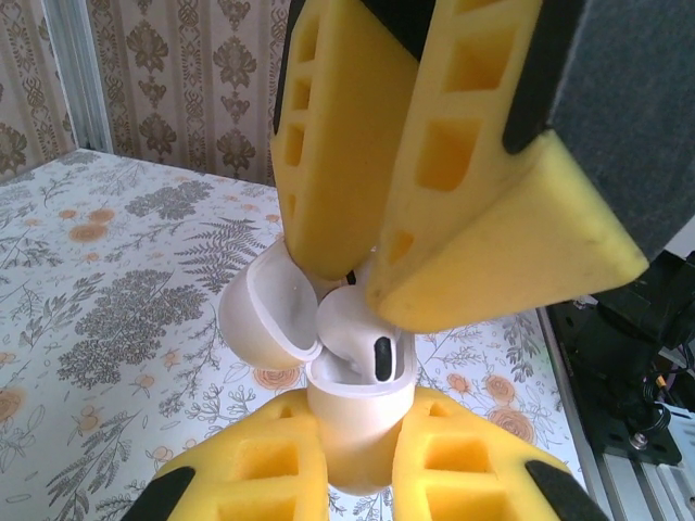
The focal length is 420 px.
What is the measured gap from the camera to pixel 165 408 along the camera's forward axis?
32.2 cm

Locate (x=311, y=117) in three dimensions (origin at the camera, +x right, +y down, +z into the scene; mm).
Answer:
(-9, -31, 92)

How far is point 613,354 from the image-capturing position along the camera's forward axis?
38.4cm

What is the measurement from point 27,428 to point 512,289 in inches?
14.21

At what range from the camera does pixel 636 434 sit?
348 millimetres

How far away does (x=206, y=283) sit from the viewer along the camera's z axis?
1.476ft

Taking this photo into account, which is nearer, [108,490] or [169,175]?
[108,490]

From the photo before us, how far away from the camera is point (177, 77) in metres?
0.662

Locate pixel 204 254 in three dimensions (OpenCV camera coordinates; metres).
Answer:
(-0.171, -0.008, 0.492)

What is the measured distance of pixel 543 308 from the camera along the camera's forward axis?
19.50 inches

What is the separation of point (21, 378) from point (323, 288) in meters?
0.349

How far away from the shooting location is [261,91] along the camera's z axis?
649 mm

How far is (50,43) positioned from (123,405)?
604mm

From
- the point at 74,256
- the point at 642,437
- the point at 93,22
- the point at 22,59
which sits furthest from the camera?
the point at 93,22

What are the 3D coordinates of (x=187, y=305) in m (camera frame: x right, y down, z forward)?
(-0.162, 0.044, 0.418)

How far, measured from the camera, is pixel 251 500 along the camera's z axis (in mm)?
56

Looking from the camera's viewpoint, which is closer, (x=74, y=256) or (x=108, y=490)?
(x=108, y=490)

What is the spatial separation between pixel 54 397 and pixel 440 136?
1.211ft

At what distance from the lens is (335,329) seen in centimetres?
8.0

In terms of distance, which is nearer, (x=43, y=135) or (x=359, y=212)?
(x=359, y=212)

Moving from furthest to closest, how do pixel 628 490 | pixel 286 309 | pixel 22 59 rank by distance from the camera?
pixel 22 59, pixel 628 490, pixel 286 309

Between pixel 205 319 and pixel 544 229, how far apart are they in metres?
0.395

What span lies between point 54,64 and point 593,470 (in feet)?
2.816
